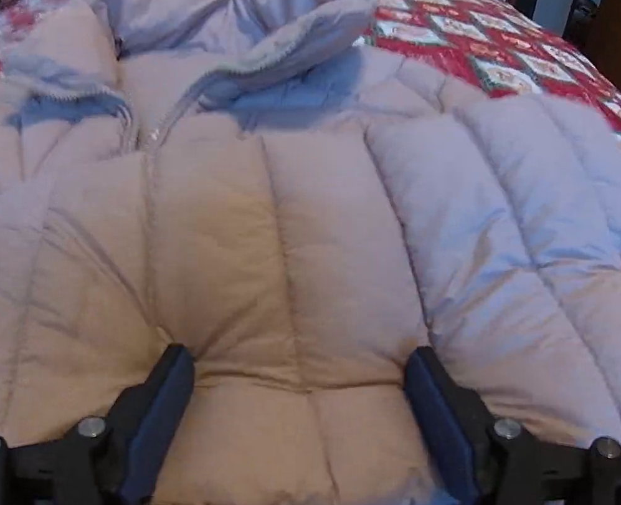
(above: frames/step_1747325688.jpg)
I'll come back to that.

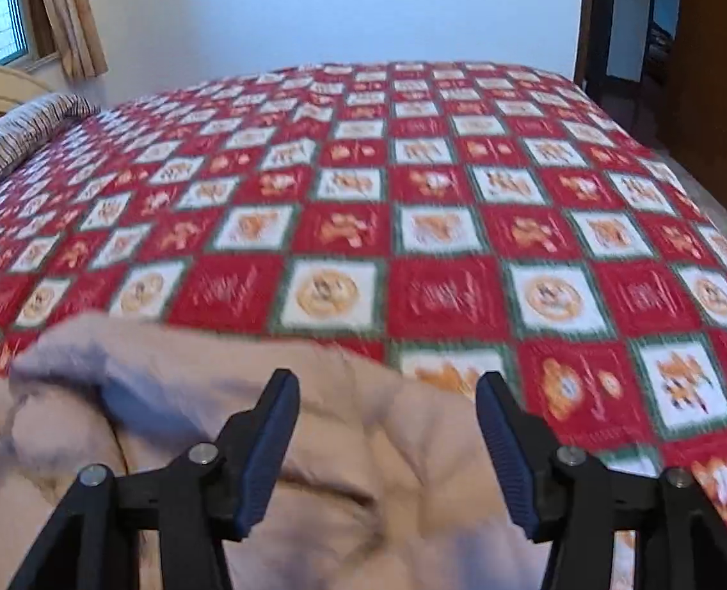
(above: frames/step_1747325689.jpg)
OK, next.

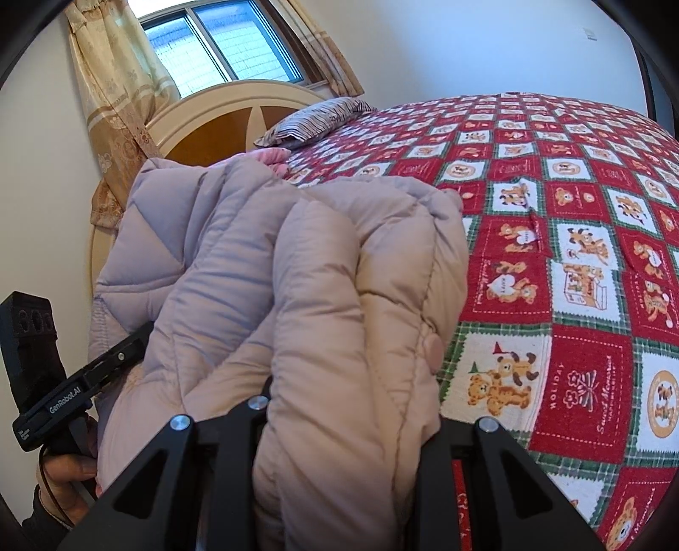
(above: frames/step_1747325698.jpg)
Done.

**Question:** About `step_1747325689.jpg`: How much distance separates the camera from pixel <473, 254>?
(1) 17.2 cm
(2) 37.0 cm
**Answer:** (2) 37.0 cm

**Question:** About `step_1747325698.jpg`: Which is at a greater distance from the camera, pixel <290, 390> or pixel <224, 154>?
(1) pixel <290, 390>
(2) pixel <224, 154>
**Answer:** (2) pixel <224, 154>

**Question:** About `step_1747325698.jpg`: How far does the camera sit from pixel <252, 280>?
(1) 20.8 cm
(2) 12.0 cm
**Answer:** (2) 12.0 cm

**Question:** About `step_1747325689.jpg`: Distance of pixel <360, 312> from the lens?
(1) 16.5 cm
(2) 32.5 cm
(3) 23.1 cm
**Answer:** (2) 32.5 cm

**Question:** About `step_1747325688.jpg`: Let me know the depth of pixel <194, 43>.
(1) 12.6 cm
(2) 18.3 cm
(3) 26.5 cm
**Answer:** (3) 26.5 cm

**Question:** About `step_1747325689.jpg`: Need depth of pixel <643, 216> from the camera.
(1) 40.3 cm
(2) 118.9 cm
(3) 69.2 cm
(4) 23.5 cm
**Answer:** (1) 40.3 cm

